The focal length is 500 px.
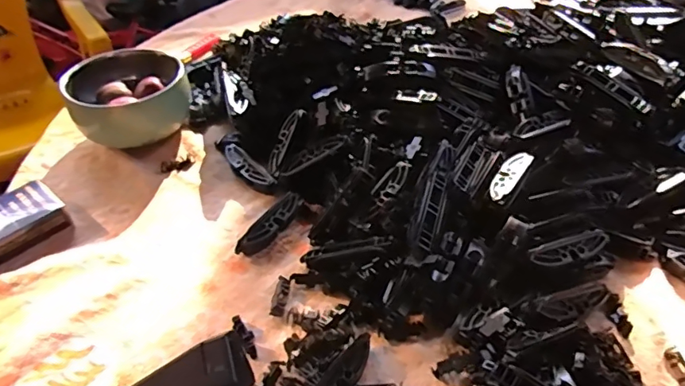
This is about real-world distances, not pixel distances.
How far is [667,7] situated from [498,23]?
17.4 centimetres

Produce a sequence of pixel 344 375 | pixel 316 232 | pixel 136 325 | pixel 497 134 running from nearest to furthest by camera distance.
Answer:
pixel 344 375
pixel 136 325
pixel 316 232
pixel 497 134

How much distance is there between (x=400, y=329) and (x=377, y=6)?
0.61m

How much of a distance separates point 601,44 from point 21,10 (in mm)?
1550

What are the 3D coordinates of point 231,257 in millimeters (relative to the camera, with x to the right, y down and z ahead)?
(-94, 54, 419)

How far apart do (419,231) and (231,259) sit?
0.16m

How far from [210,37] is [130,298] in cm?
44.6

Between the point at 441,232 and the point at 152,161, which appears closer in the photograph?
the point at 441,232

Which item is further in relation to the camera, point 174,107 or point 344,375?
point 174,107

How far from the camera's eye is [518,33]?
55.3cm

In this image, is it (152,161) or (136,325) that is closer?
(136,325)

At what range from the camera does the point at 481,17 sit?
1.929 ft

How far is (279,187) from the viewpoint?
1.560 ft

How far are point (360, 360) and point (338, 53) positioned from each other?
12.52 inches

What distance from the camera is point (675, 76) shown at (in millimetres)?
483

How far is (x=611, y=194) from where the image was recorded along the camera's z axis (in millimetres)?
447

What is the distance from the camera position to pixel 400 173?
0.43 m

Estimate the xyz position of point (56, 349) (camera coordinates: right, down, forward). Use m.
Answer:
(-0.204, 0.112, 0.354)

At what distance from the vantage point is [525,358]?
0.33 meters

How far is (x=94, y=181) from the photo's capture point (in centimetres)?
48.5

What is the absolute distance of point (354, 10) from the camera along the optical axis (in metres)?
0.79

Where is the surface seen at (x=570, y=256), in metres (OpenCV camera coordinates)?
(0.178, 0.050, 0.390)

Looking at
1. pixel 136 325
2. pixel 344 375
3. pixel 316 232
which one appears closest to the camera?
pixel 344 375
